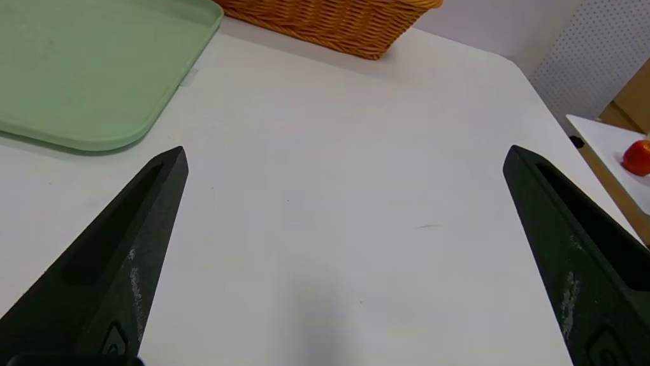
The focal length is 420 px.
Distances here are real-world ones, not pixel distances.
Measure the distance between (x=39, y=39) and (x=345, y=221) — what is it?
27.0 centimetres

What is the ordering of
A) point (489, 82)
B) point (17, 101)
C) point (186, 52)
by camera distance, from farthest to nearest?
point (489, 82)
point (186, 52)
point (17, 101)

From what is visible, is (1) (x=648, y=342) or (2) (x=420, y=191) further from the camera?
(2) (x=420, y=191)

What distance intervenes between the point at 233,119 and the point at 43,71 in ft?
0.439

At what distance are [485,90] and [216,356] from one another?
458mm

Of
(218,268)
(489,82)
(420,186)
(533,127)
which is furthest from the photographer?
(489,82)

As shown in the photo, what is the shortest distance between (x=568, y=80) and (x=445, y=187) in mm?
845

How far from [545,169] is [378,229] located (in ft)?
0.509

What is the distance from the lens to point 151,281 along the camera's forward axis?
98 mm

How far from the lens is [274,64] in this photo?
0.397 metres

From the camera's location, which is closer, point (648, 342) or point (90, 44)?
point (648, 342)

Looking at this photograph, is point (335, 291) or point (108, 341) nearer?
point (108, 341)

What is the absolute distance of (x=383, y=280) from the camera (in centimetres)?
23.1

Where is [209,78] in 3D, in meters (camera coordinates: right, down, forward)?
(-0.096, -0.086, 0.339)

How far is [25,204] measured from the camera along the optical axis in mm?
198

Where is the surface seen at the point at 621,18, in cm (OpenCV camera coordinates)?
(60.1, -33.4, 85.8)

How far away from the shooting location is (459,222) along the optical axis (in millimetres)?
294

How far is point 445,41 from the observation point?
61.7 cm

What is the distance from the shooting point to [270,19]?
446 mm

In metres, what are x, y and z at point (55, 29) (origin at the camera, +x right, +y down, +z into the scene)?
(-0.217, -0.123, 0.322)

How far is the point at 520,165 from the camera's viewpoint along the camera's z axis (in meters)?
0.118

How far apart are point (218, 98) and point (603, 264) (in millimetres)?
287

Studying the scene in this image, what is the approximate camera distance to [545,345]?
23.3 centimetres
